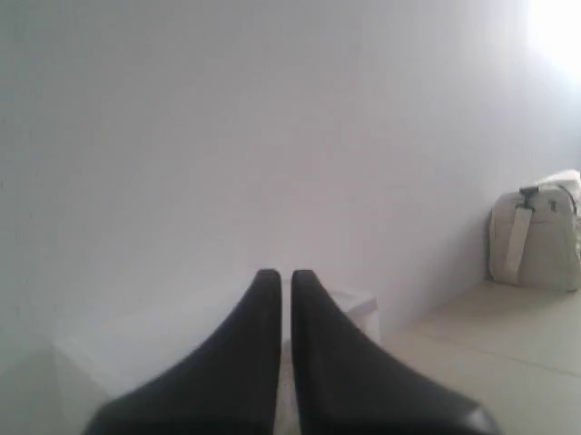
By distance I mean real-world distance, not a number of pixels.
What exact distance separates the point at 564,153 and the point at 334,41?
4.281 ft

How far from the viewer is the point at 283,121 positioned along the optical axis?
791mm

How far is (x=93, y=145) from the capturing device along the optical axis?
57.8cm

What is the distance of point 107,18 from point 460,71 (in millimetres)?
910

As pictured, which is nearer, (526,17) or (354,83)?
(354,83)

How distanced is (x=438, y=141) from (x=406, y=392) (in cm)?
115.3

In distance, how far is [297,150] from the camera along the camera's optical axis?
819 millimetres

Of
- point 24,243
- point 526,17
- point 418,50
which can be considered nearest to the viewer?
point 24,243

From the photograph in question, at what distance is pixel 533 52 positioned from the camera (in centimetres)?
145.2

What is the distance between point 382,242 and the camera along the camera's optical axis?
1.015 m

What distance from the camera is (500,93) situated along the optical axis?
1.329 meters

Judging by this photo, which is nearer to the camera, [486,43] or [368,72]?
[368,72]

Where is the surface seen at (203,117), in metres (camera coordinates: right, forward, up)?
(-0.130, 0.682, 0.122)

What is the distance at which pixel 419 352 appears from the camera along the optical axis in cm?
96.7

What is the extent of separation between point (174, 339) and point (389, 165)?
0.636m

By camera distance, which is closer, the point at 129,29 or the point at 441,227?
the point at 129,29

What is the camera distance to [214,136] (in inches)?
27.47

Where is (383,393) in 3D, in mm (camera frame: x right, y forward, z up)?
(13, 59, -26)

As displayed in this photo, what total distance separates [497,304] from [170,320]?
0.926 meters

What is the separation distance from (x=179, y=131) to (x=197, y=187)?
88 mm

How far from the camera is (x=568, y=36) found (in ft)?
5.394

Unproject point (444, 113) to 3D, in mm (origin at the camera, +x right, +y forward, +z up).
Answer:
(396, 1143, 213)

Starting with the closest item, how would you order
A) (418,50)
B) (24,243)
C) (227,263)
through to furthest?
(24,243), (227,263), (418,50)
